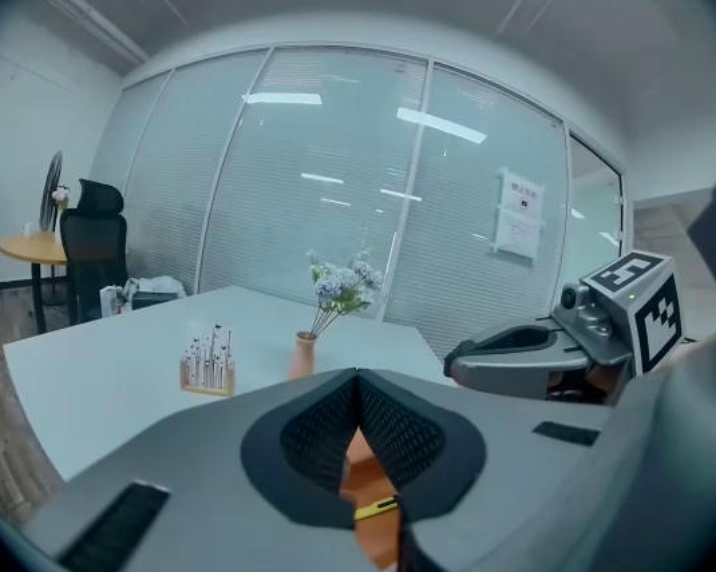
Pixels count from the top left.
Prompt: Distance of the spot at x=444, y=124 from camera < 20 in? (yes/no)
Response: no

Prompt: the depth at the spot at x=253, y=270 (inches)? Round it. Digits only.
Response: 42

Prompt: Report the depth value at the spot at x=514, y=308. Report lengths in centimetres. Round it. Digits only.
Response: 105

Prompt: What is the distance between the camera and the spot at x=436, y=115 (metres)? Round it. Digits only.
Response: 0.89

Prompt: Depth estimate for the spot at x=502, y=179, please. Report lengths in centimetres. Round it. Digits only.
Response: 94

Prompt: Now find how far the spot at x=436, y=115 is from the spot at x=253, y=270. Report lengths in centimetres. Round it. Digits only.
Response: 140

